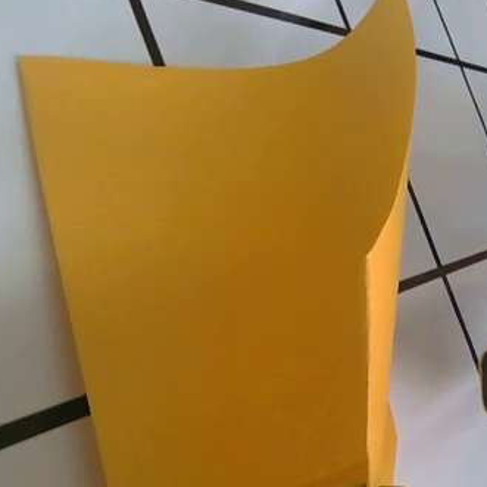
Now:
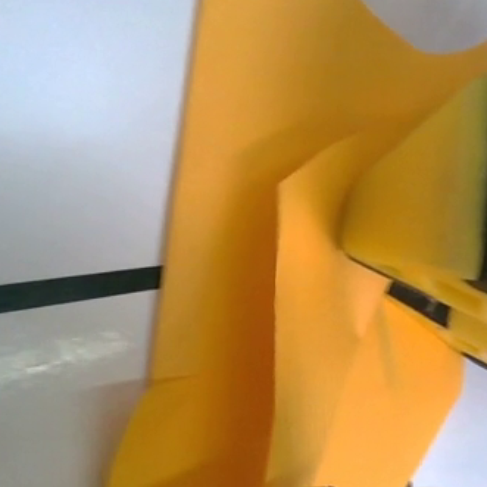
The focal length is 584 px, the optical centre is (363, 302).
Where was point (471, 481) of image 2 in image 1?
out of view
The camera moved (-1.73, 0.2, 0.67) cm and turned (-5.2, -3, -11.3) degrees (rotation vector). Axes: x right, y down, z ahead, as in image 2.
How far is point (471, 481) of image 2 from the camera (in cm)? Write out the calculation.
Match in image 1: out of view, so can't triangulate
Depth by eye ≈ 17.1 cm
